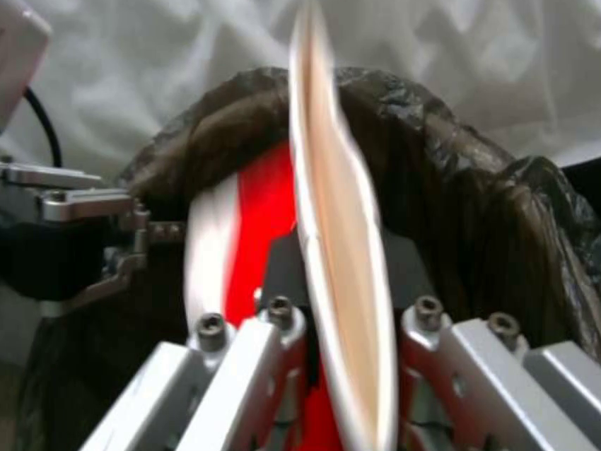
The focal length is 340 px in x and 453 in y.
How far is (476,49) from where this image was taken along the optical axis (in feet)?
0.82

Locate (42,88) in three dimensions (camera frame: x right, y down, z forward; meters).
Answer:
(-0.172, -0.068, 0.229)

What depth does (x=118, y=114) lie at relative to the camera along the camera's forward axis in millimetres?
242

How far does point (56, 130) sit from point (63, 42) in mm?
54

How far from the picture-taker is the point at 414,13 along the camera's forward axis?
0.23 meters

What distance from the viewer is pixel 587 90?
279 mm

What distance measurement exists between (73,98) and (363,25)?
200 mm

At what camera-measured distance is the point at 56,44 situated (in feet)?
0.72

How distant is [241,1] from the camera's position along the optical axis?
217 mm

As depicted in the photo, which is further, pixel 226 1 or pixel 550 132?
pixel 550 132

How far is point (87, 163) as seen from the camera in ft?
0.86

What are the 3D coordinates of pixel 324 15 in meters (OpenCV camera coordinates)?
(0.016, -0.104, 0.227)

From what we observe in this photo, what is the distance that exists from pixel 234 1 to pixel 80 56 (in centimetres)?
10.3

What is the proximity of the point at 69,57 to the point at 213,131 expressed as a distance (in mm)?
105

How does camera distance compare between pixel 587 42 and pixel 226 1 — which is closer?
pixel 226 1

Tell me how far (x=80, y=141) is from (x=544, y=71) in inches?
14.10

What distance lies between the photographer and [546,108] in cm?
28.5

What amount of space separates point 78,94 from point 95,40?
33 millimetres

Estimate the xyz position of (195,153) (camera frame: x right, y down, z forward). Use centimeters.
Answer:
(-6.4, -3.3, 20.9)

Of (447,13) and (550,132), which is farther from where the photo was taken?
(550,132)

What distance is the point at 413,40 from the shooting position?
241 millimetres
